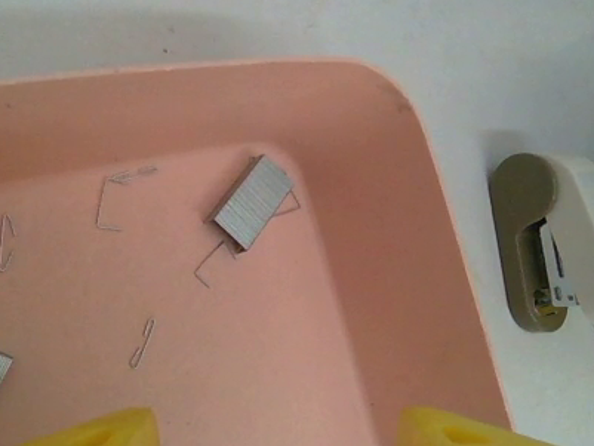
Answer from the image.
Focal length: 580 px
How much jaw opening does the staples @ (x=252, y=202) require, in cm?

1.3 cm

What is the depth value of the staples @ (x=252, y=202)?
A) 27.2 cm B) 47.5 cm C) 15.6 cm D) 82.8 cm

C) 15.6 cm

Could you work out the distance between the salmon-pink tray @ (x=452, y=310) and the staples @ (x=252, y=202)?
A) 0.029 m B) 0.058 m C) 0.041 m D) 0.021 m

B) 0.058 m

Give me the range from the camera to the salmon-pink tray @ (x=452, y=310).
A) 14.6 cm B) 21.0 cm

A) 14.6 cm

